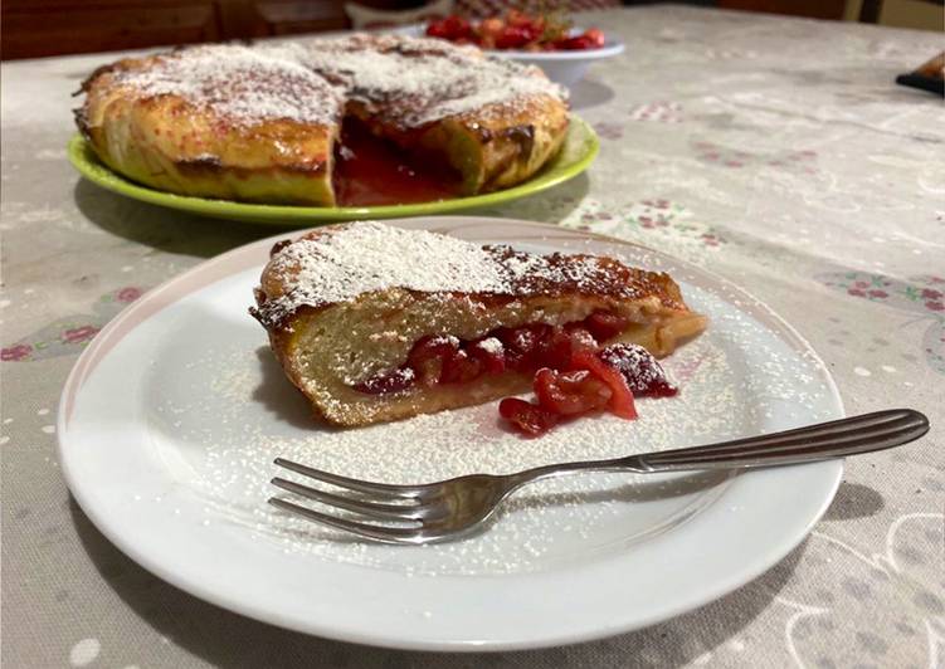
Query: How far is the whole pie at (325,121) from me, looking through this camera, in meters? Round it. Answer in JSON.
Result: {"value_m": 0.48}
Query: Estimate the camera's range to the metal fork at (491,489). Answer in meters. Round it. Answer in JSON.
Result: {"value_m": 0.30}
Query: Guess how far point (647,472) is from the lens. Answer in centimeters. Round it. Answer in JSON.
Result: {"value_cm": 30}
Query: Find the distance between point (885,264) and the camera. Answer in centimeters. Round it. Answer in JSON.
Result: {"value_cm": 44}
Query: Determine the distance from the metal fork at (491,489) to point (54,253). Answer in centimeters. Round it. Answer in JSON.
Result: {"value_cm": 24}
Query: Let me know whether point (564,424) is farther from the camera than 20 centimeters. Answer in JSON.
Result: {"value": true}
